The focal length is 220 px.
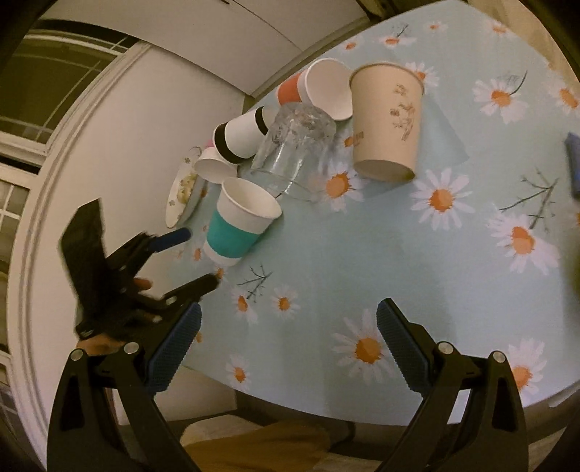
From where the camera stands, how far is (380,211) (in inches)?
7.06

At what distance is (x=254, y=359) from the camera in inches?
9.64

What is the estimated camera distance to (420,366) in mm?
61

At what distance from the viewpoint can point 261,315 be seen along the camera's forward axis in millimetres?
253

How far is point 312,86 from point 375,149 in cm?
10.6

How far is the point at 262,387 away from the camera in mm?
225

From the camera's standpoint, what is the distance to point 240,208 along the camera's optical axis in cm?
21.9

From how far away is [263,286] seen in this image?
0.854ft

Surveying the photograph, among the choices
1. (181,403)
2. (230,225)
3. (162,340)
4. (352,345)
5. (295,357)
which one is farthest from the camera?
(181,403)

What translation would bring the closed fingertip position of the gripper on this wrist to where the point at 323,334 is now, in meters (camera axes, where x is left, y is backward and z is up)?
(-0.032, -0.062, -0.049)

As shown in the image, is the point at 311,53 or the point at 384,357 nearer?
the point at 384,357

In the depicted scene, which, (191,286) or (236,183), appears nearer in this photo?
(191,286)

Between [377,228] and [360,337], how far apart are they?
3.64 inches

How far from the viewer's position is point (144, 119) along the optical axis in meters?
0.762

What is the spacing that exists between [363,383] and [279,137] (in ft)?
0.759

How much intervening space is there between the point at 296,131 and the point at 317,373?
228 mm

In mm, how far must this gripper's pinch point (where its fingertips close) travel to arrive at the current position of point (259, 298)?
140

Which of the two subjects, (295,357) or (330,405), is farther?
(295,357)

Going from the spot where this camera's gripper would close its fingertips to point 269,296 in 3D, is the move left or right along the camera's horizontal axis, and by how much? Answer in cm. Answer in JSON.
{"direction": "left", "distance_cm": 2.2}

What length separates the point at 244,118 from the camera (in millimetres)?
271

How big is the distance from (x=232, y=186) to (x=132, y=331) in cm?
18.8

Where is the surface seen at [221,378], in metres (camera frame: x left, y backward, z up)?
(0.101, -0.284, -0.210)

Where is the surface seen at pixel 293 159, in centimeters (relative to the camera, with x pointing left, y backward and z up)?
(-0.6, -19.8, 7.6)

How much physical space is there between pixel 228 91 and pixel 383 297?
63.18 inches

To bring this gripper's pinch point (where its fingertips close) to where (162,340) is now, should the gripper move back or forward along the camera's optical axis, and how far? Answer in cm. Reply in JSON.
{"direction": "back", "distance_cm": 5.8}

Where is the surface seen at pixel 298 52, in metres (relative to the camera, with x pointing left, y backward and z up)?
(-0.072, -1.020, 1.175)

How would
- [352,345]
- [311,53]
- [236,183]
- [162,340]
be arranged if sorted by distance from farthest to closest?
[311,53] → [236,183] → [352,345] → [162,340]
